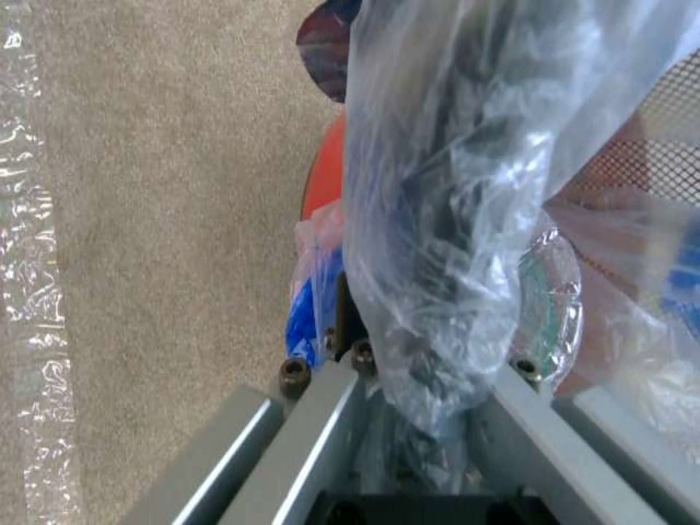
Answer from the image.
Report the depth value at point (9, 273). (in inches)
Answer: 12.1 in
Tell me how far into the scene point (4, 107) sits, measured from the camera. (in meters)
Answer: 0.307 m
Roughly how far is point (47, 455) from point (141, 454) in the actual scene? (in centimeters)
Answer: 7.6 cm
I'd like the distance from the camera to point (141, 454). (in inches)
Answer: 13.3 in
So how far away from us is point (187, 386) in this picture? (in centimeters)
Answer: 35.0 cm
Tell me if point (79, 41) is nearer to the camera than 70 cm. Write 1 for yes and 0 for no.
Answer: 1
